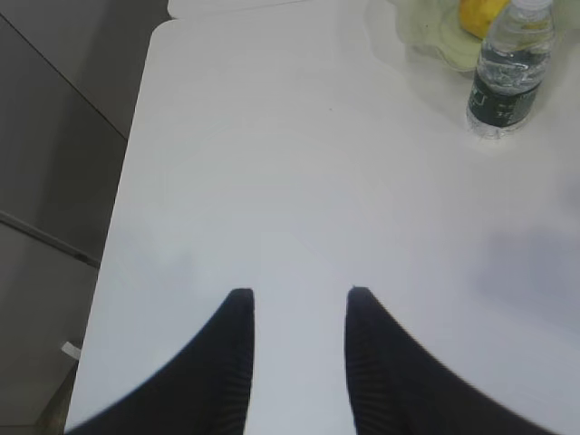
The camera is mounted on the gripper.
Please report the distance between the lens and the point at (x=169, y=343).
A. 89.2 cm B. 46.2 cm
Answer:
B
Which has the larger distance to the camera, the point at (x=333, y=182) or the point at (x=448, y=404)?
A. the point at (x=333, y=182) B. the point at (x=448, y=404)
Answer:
A
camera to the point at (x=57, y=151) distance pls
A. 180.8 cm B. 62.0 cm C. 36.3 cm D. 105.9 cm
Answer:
D
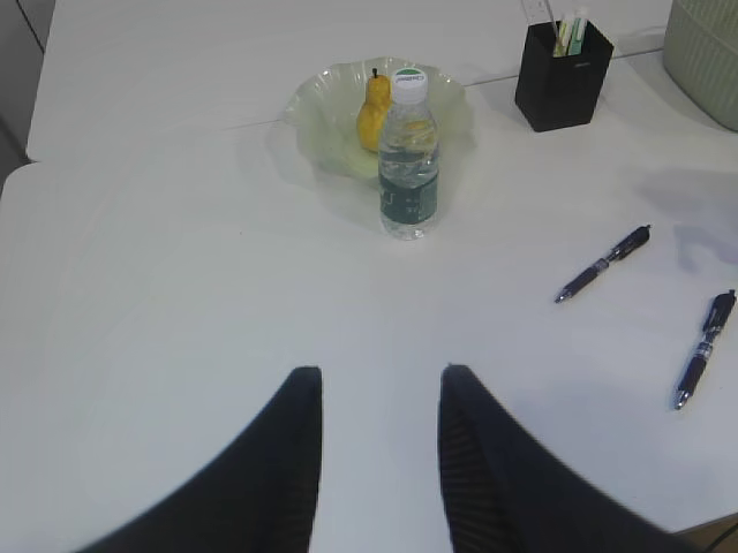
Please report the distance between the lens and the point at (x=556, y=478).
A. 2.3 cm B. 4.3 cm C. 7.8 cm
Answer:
C
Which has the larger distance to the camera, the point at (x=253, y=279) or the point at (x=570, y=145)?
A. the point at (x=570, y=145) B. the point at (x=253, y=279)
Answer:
A
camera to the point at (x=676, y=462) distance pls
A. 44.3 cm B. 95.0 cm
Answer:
A
